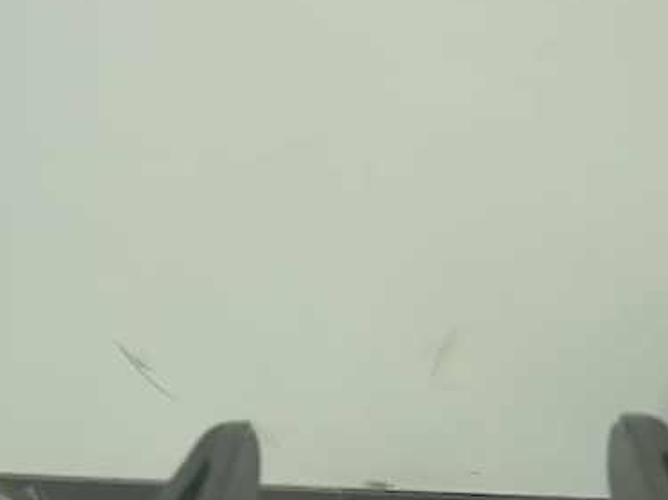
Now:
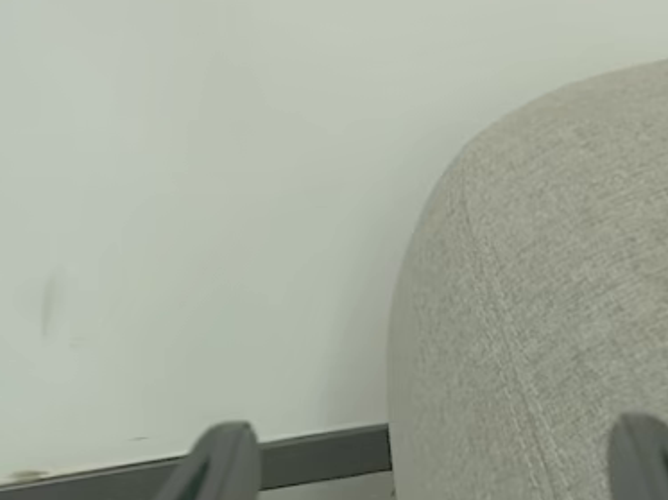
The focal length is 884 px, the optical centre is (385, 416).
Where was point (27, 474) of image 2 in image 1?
[377, 484]
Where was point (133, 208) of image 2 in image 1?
[535, 289]
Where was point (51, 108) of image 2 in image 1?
[499, 208]
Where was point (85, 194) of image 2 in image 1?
[502, 273]
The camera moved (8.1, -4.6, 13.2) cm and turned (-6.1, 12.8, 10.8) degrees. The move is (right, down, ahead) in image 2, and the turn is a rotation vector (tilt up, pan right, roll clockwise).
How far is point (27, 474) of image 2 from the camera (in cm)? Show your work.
Same point in image 1: (377, 484)
Lens distortion: small
Without the rotation = (377, 484) rotated by (6.1, -12.8, -10.8) degrees = (181, 410)
Shift in x = 181 - 27 = 154 px
Pixels from centre = 181 - 385 = -204 px
Depth = (focal length * move right - pixels from centre * move ahead) / shift = (884 * 8.1 - (-204) * 13.2) / 154 = (7160.4 - (-2692.8)) / 154 = 9853.2 / 154 = 64.0 cm
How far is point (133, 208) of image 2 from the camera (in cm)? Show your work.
Same point in image 1: (535, 289)
Lens distortion: small
Without the rotation = (535, 289) rotated by (6.1, -12.8, -10.8) degrees = (302, 185)
Shift in x = 302 - 133 = 169 px
Pixels from centre = 302 - 385 = -83 px
Depth = (focal length * move right - pixels from centre * move ahead) / shift = (884 * 8.1 - (-83) * 13.2) / 169 = (7160.4 - (-1095.6)) / 169 = 8256 / 169 = 48.9 cm
